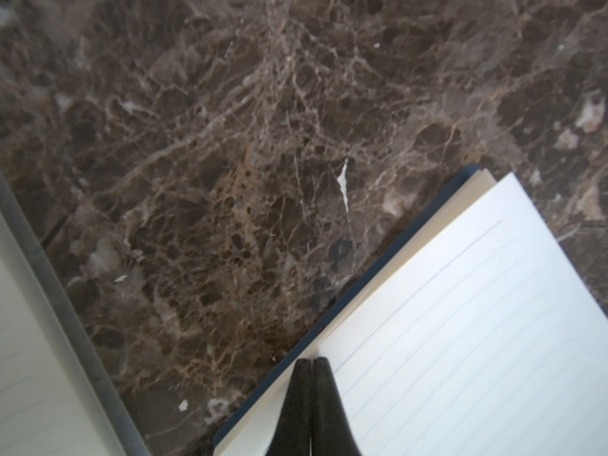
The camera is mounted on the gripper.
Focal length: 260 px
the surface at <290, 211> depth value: 3.9 inches.
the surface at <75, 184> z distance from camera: 3.6 inches.
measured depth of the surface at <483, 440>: 4.3 inches.
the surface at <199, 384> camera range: 4.0 inches.
